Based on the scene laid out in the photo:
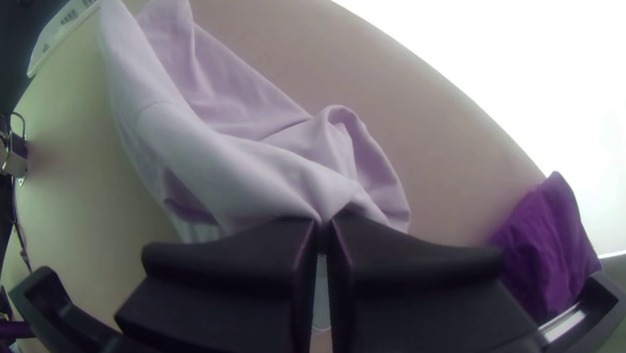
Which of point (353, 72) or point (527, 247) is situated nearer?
point (527, 247)

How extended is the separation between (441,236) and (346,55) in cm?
26.0

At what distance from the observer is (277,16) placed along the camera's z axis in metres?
0.334

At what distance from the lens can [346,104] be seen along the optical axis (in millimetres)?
295

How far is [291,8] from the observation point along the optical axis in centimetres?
33.9

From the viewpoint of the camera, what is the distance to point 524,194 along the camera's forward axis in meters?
0.267

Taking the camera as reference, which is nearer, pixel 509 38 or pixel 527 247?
pixel 527 247

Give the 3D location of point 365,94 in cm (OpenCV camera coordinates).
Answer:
(6.5, -10.1, 29.9)

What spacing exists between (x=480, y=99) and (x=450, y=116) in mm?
76

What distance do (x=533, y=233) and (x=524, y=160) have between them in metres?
0.144

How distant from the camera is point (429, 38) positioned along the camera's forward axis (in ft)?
1.099

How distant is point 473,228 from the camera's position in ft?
0.842

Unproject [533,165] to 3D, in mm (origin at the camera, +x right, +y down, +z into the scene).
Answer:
(333, -4, 278)

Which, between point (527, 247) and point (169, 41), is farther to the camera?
point (169, 41)

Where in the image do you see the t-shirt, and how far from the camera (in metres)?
[227, 166], 0.105 metres

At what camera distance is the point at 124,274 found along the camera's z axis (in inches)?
9.16

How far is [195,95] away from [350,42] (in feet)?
0.731

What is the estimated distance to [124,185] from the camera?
0.855ft
